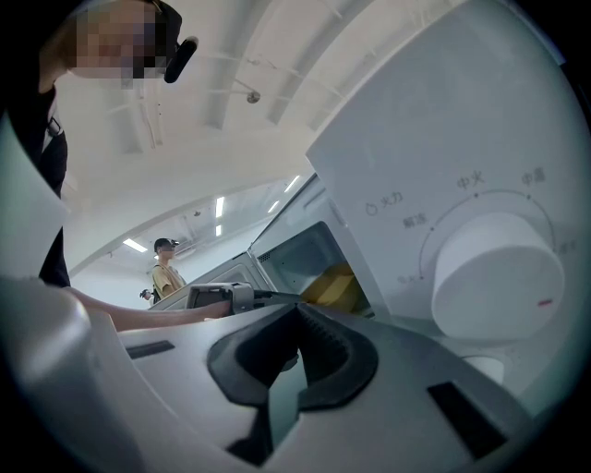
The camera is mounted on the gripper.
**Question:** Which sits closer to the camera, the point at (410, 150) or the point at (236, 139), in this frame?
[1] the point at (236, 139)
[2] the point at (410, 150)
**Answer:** [2]

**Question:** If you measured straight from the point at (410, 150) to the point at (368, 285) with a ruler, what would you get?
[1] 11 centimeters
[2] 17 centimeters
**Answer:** [1]

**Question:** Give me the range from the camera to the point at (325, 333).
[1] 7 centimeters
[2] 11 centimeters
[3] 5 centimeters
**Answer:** [1]

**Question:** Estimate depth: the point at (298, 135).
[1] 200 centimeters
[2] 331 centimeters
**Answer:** [2]

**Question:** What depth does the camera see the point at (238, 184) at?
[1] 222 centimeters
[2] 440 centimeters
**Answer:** [1]

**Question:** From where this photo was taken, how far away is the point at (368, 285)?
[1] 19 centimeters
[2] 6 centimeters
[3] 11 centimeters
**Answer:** [3]

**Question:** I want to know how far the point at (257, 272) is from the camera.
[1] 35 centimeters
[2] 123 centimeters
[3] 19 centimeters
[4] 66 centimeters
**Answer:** [1]

